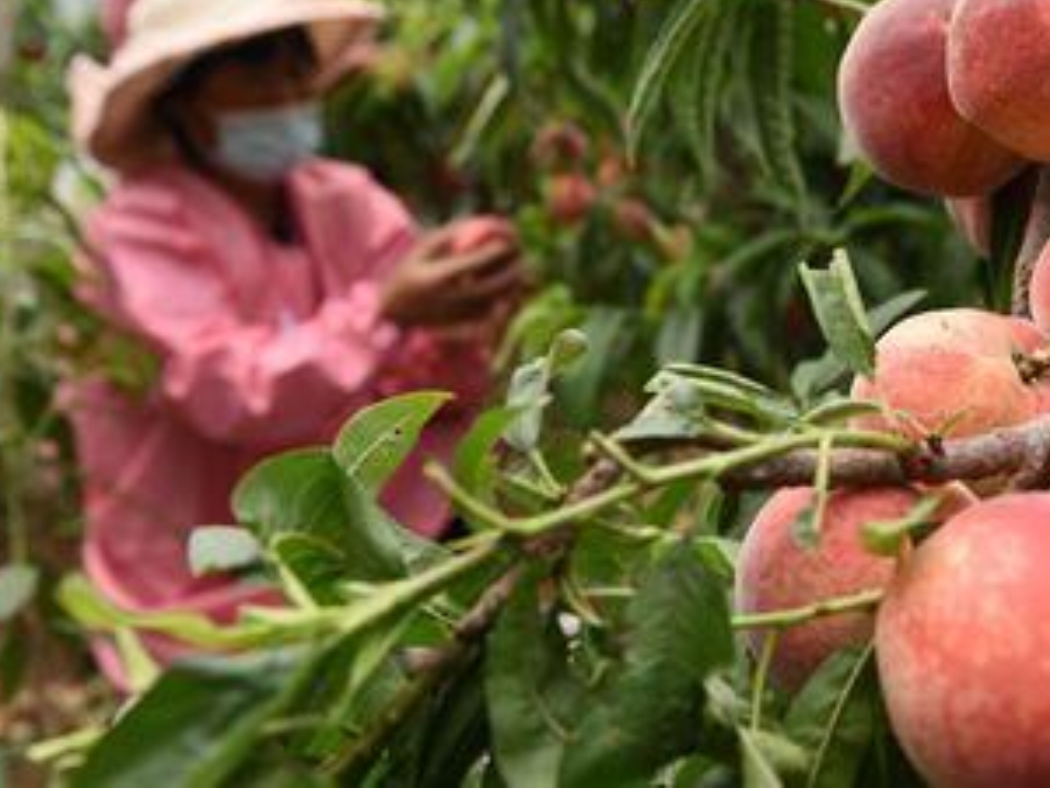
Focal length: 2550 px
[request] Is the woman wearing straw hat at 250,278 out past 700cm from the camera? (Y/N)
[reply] N
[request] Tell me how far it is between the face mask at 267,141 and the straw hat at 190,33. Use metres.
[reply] 0.171m
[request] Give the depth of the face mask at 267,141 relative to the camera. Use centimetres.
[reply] 331.0cm
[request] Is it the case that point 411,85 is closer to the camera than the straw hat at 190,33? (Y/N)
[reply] N
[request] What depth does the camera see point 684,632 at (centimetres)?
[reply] 162.4cm
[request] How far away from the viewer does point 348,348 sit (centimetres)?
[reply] 313.4cm
